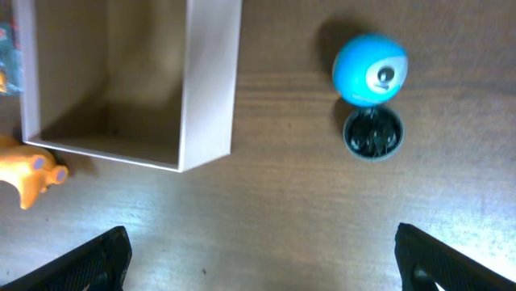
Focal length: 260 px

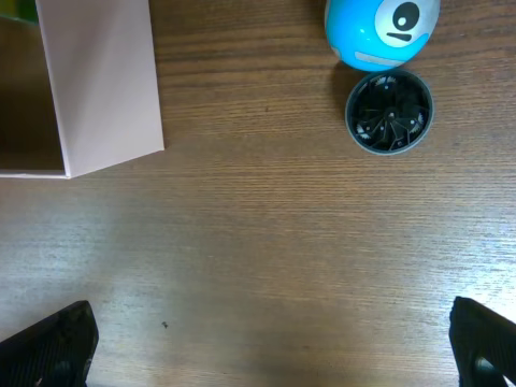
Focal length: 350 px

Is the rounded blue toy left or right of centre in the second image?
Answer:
Right
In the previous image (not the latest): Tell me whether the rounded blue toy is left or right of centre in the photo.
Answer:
Right
